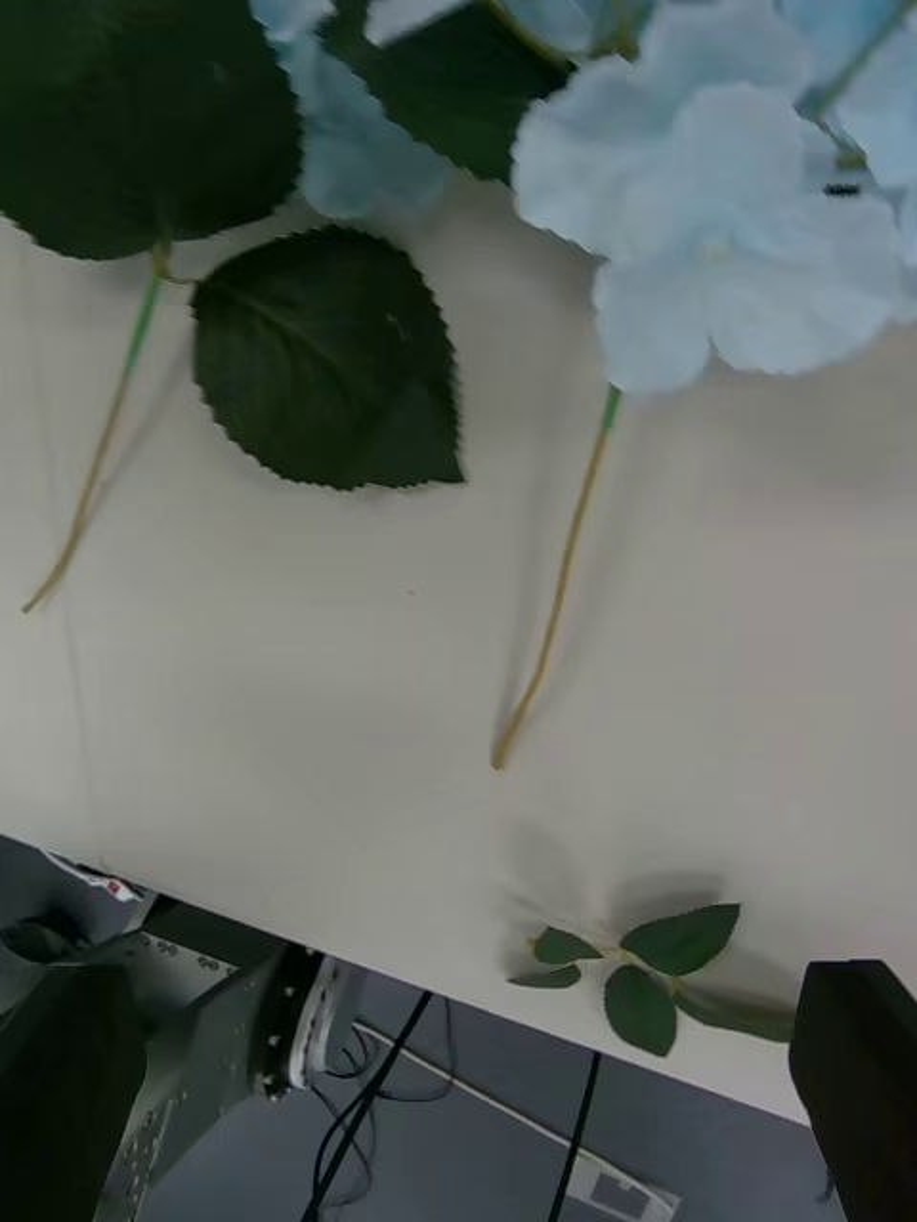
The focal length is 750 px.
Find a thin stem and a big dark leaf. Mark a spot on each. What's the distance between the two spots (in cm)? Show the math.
Thin stem: at (845, 79), depth ≈ 13.6 cm
Big dark leaf: at (339, 358), depth ≈ 25.7 cm
Difference across the image ≈ 11.1 cm
Depth difference = 25.7 - 13.6 = 12.1 cm
Straight-line distance = √(difference across the image² + depth difference²) = √(11.1² + 12.1²) = 16.4 cm
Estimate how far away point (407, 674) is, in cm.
32.4
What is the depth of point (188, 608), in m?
0.349
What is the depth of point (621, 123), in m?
0.143
